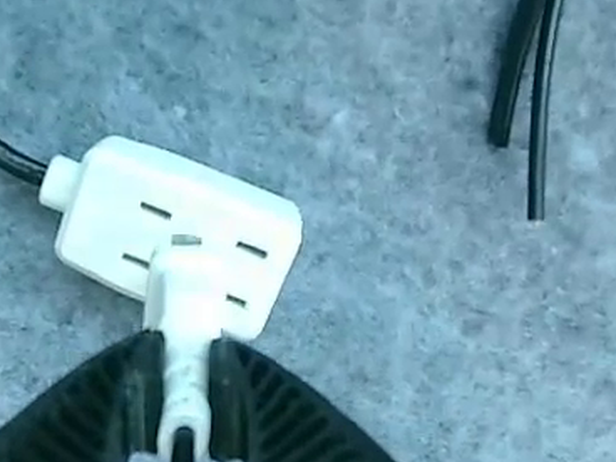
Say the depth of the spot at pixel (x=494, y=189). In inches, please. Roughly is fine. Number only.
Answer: 7
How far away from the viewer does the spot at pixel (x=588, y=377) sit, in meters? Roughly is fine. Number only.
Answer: 0.19
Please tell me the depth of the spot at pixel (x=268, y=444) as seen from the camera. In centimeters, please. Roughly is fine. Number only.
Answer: 10
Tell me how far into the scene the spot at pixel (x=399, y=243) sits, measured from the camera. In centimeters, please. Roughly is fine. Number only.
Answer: 18
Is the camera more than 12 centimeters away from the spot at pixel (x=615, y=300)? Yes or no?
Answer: yes
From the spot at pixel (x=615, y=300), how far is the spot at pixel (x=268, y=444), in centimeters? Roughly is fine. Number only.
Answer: 12
